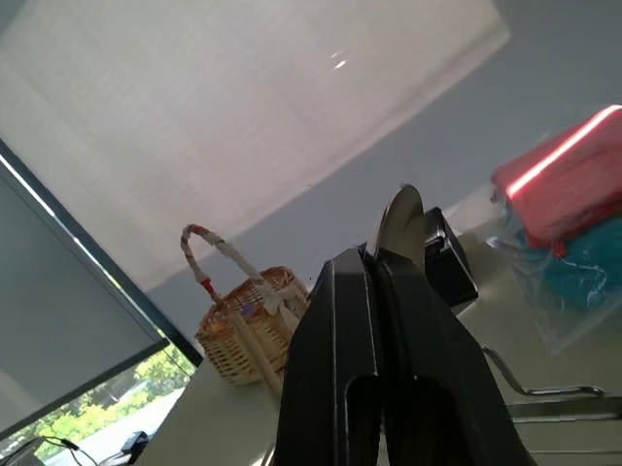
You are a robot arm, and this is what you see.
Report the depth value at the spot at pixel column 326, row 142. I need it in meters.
Roughly 0.831 m.
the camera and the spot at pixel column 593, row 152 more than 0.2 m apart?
yes
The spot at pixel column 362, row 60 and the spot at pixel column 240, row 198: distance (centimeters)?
It's about 42.2 cm.
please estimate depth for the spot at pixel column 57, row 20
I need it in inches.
The camera is 33.1 in from the spot at pixel column 57, row 20.
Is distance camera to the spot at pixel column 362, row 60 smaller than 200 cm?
yes
